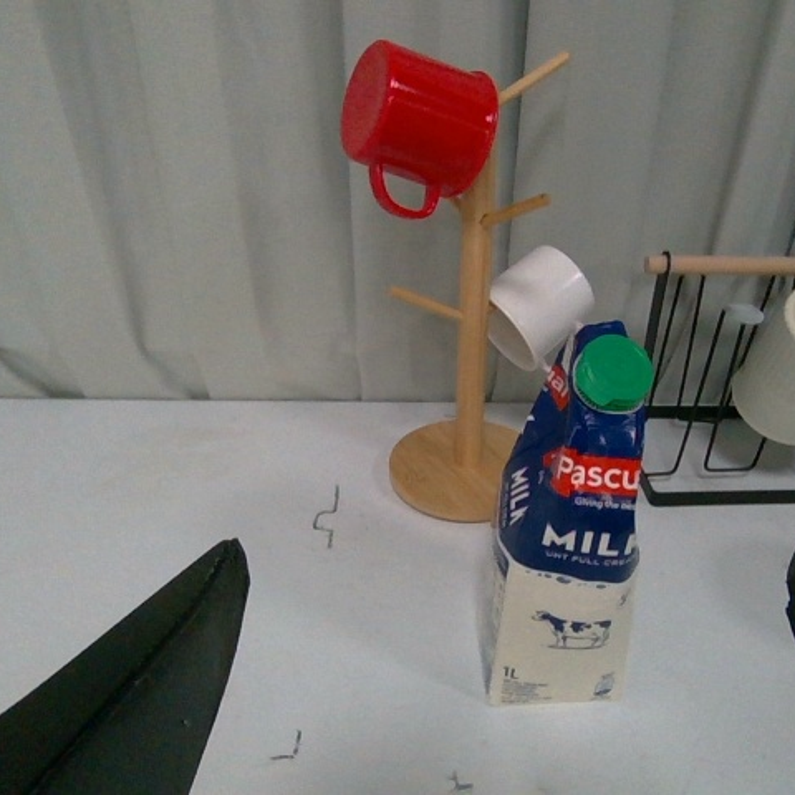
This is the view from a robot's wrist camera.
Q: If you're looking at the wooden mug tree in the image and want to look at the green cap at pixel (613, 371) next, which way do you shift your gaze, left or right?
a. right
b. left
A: a
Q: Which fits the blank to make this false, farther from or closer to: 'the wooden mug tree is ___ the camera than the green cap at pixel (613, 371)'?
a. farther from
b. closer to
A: b
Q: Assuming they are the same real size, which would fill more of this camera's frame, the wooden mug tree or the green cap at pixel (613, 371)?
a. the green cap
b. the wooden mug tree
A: a
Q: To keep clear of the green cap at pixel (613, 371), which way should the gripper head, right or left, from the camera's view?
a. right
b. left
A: b
